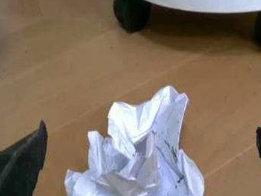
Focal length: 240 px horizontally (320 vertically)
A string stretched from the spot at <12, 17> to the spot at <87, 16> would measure eight inches.
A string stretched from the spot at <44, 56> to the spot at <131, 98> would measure eight inches.
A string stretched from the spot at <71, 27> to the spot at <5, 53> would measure five inches.
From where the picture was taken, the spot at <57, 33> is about nineteen inches away.
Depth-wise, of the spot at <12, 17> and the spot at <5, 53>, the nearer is the spot at <5, 53>.
